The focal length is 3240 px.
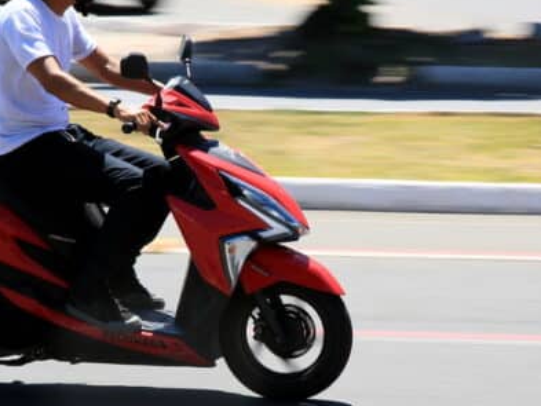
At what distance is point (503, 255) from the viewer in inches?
672

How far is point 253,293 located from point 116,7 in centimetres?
3183

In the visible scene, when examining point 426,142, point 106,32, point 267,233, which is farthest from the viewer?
point 106,32

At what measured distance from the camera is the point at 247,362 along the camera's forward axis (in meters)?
11.3

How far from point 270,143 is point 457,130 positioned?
73.2 inches

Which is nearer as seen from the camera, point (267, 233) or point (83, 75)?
point (267, 233)

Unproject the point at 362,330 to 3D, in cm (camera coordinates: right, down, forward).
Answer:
(39, 54, 1377)

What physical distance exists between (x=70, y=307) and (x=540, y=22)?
2928 cm

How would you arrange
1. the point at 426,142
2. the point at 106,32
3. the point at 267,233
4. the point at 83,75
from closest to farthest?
the point at 267,233
the point at 426,142
the point at 83,75
the point at 106,32

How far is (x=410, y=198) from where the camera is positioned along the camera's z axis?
766 inches

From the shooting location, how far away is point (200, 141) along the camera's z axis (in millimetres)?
10937

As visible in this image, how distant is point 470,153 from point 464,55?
395 inches

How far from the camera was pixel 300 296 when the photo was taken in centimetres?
1104

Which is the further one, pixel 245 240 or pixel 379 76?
pixel 379 76

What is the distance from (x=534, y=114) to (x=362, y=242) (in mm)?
7968

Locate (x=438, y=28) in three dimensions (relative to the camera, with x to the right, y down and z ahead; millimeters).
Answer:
(1886, -1964, 36362)

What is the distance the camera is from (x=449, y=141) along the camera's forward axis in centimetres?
2290

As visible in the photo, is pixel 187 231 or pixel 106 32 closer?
pixel 187 231

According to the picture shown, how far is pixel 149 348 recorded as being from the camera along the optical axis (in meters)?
11.2

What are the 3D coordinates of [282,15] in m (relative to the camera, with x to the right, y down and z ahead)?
(0.16, -2.47, 42.70)

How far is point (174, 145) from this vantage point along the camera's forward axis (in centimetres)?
1084

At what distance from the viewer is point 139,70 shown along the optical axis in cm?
1040

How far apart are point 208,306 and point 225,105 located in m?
15.4
